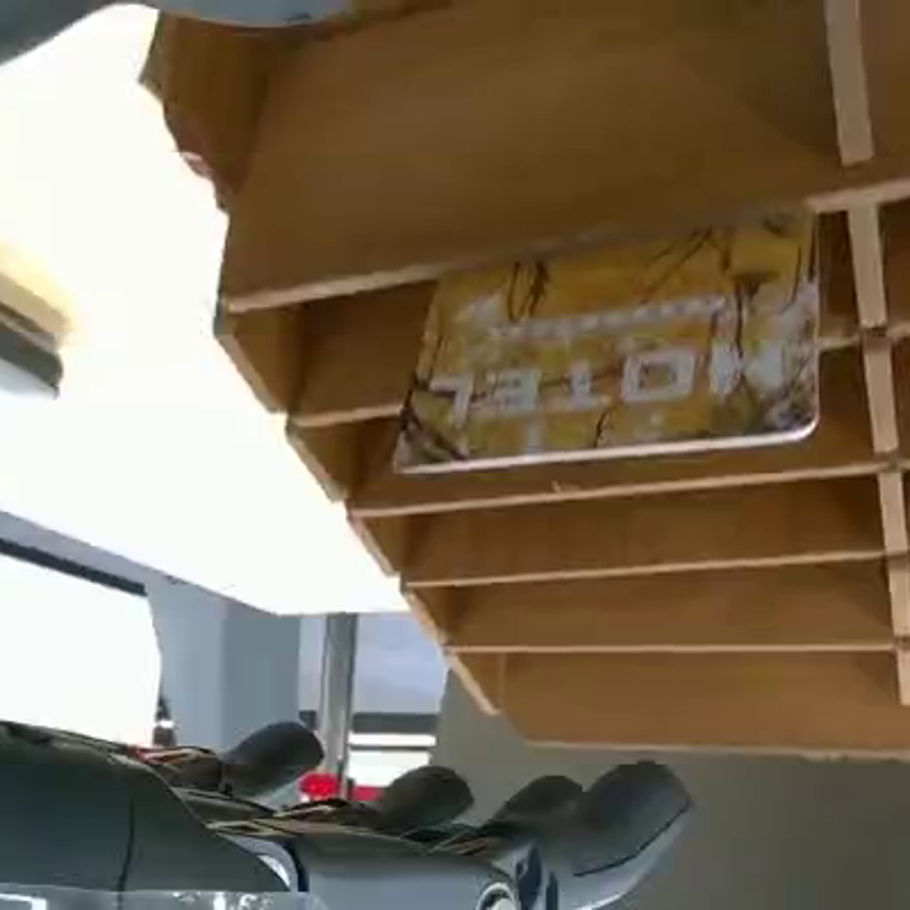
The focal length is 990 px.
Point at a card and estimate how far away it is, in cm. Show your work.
Pixel: (617, 346)
Opposite edges: (418, 357), (817, 321)
Size in the image = sqrt((817 - 418)^2 + (357 - 321)^2) = 401 px
Physical size: about 5.2 cm
Depth = focal length * physical size / size in the image = 990 * 5.2 / 401 = 12.8 cm
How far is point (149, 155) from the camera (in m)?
0.248
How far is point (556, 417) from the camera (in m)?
0.122
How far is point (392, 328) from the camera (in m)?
0.178
